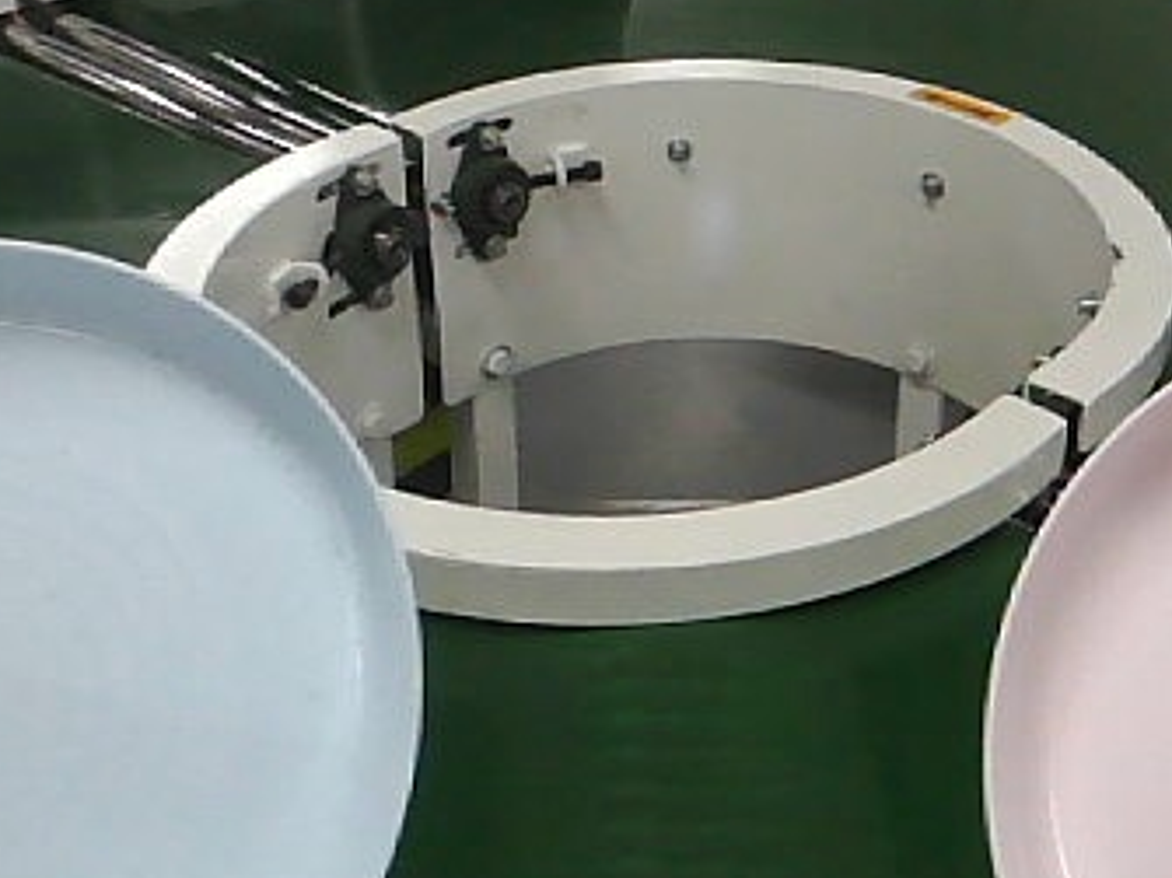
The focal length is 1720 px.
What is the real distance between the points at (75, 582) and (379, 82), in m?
1.094
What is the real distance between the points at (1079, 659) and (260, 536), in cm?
17.2
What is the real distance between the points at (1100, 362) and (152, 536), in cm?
64.8
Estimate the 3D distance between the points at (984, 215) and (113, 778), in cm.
95.0
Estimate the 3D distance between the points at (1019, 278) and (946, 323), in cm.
9.6
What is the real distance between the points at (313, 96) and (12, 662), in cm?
108.4
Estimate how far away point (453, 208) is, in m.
1.244
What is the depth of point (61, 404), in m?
0.364
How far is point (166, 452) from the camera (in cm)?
36.4
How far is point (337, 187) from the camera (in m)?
1.156
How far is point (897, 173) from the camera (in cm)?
128.8
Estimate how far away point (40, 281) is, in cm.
36.1
